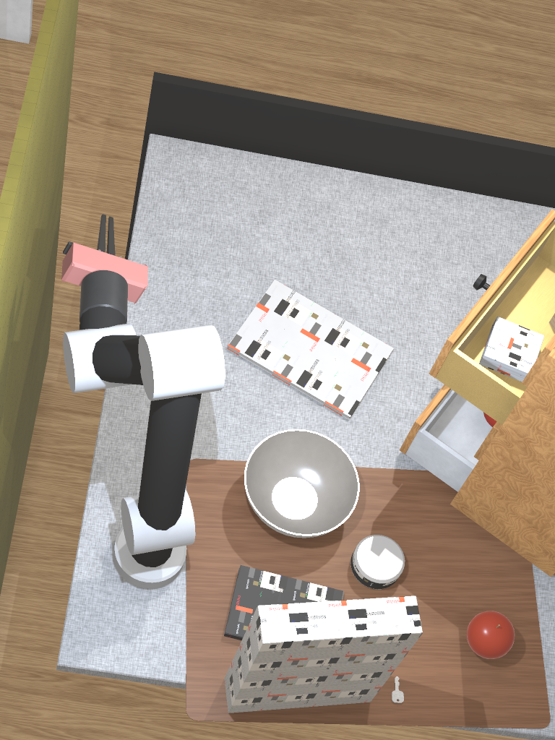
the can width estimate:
0.08 metres
